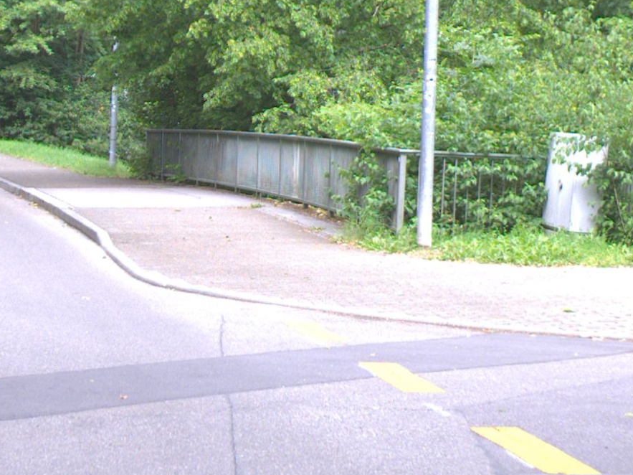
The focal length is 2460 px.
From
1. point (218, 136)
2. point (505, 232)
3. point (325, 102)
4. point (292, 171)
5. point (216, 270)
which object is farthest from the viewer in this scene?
point (218, 136)

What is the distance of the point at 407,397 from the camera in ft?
43.9

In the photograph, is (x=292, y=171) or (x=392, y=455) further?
(x=292, y=171)

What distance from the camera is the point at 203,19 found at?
42.1 metres

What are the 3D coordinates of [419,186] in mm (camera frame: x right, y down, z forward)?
(1100, -547, 26573)

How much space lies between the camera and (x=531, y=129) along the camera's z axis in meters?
26.4

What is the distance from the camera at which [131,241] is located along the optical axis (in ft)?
85.1

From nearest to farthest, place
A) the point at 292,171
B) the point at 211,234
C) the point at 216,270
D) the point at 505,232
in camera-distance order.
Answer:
the point at 216,270
the point at 505,232
the point at 211,234
the point at 292,171

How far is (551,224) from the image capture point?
25.3m

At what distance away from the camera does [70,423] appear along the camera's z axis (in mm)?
12121

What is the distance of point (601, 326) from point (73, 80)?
61.4m

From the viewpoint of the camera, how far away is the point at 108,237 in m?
27.1

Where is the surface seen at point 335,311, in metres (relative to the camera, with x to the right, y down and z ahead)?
(0.14, 0.55, 18.69)

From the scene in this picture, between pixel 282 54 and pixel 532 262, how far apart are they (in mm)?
17240

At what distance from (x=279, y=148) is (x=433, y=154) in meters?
9.84

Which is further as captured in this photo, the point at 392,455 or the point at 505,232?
the point at 505,232

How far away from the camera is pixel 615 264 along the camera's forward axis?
22.3 m

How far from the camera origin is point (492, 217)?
26.5 m

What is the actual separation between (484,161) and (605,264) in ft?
13.5

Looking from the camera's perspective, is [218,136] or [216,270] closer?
[216,270]

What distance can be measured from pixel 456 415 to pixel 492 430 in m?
0.65

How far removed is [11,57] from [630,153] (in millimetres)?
54483

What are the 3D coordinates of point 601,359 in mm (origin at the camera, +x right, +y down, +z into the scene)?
(1821, 777, 15830)
